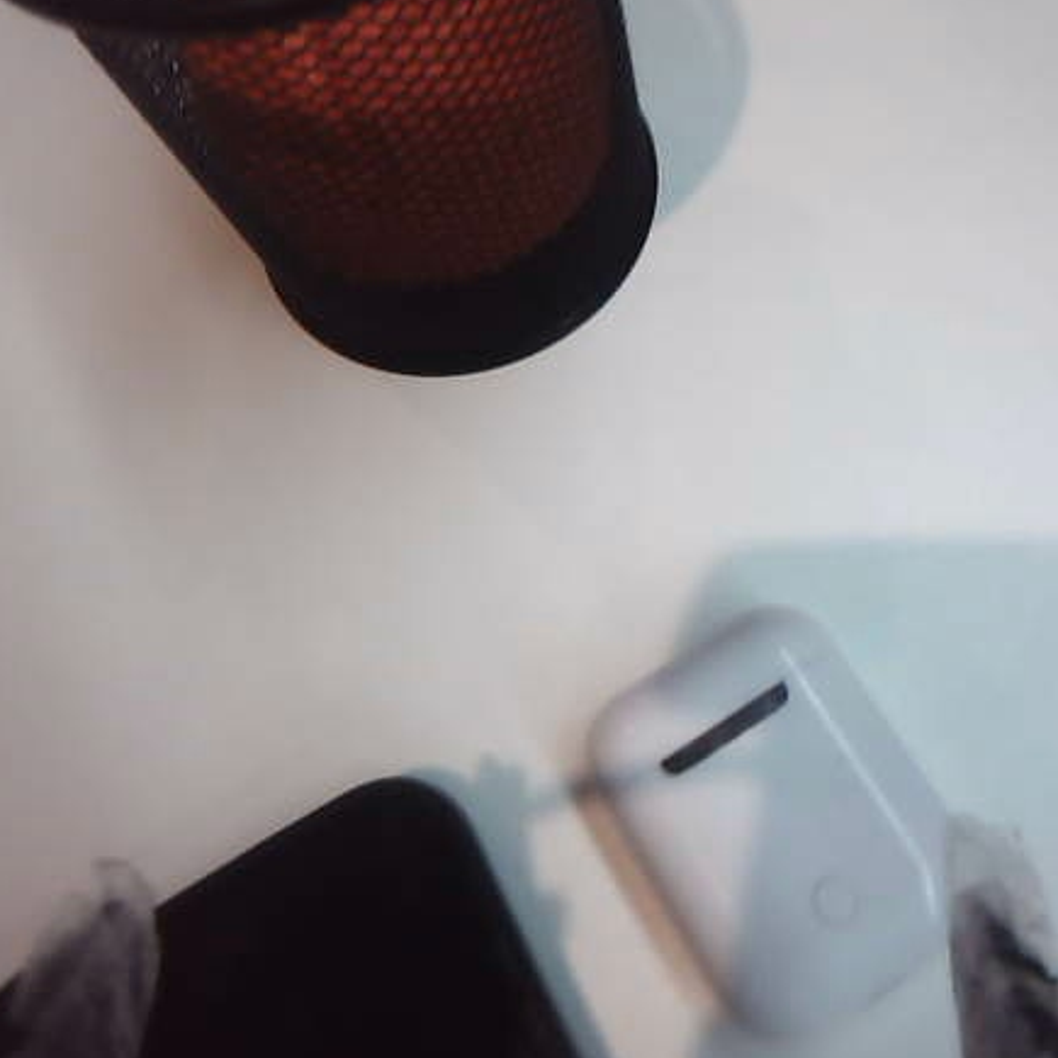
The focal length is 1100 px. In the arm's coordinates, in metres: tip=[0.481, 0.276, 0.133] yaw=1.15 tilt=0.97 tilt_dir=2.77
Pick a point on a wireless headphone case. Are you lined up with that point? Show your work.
Wireless headphone case: at (777, 813)
Where the gripper would land if lowered straight down: (644, 943)
Gap right in the image ≈ 0.022 m
Gap up in the image ≈ 0.017 m
Image right, in the arm's axes = (cos(yaw), sin(yaw)) = (cos(1.15), sin(1.15)) = (0.408, 0.913)
Image up, in the arm's axes = (-sin(yaw), cos(yaw)) = (-0.913, 0.408)
Move = gap right × image right + gap up × image up = 0.022 × (0.408, 0.913) + 0.017 × (-0.913, 0.408) = (-0.007, 0.027) m
New position = tip + move = (0.481, 0.276) + (-0.007, 0.027) = (0.474, 0.303) m
Length of the move = √((-0.007)² + 0.027²) = 0.028 m
Lined up (within 0.02 m)? 0.028 ≥ 0.02, so no
